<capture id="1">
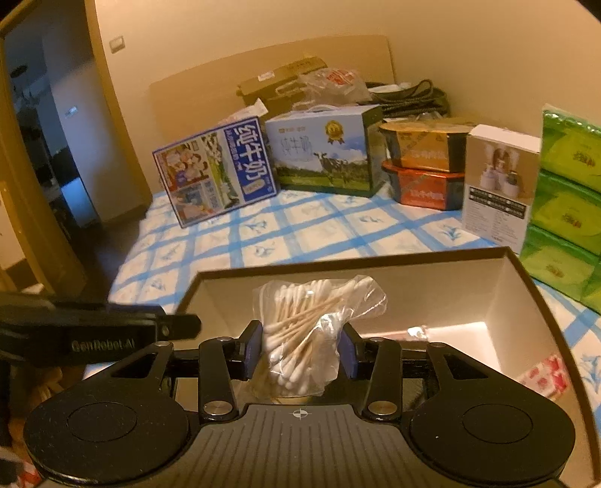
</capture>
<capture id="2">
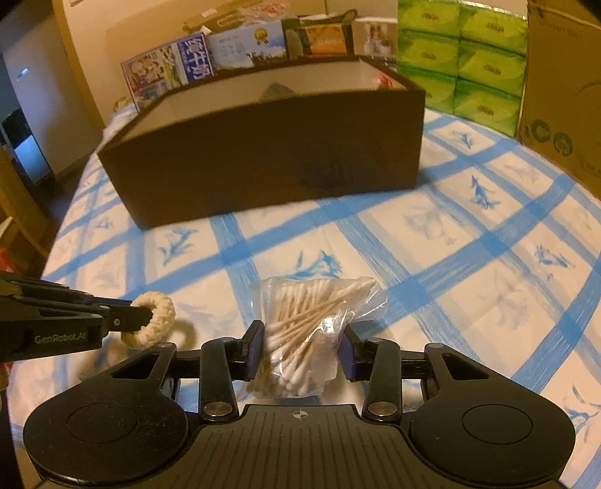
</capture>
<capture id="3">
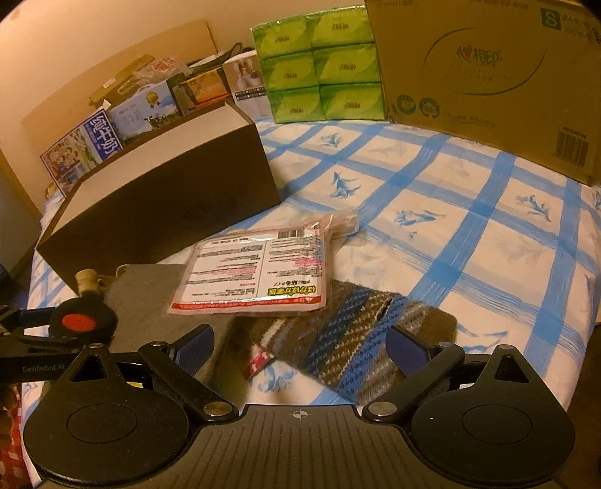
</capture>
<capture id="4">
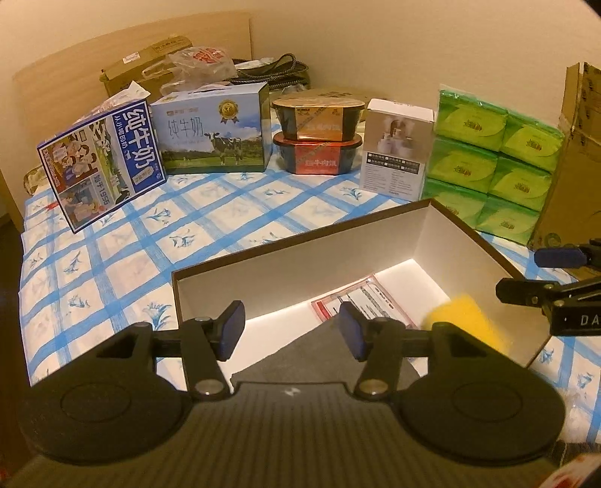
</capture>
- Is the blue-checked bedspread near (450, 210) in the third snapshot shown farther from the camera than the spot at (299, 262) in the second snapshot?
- yes
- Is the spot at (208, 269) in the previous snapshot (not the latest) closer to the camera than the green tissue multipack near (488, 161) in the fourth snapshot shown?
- yes
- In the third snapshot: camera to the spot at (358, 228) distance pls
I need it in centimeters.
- approx. 28.8 centimetres
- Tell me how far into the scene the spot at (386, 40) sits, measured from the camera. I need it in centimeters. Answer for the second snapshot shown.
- approx. 44.8 centimetres
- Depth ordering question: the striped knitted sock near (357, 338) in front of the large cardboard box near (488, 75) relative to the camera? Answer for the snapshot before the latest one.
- yes
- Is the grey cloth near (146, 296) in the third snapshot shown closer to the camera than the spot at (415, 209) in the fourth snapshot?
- yes
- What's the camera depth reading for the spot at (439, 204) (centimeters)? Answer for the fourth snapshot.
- approx. 34.1 centimetres
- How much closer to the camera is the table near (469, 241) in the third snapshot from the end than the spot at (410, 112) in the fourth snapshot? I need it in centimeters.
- 23.4 centimetres
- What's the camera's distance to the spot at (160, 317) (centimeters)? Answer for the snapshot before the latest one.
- approx. 21.8 centimetres
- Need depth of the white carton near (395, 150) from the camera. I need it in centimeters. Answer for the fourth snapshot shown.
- approx. 50.1 centimetres
